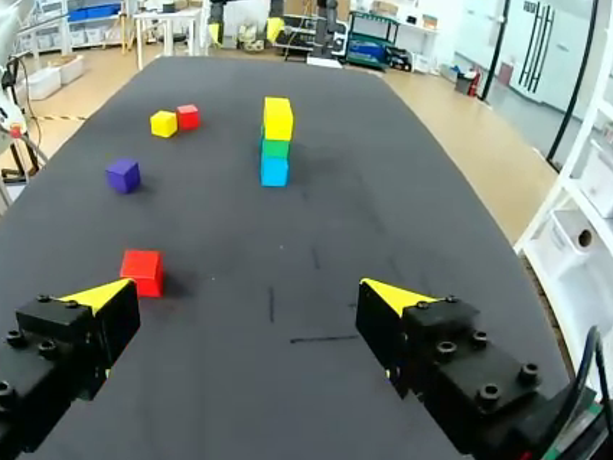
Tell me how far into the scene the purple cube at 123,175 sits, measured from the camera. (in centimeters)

29.8 centimetres

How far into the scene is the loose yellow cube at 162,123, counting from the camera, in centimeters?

40.1 centimetres

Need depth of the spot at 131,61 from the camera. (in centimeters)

271.4 centimetres

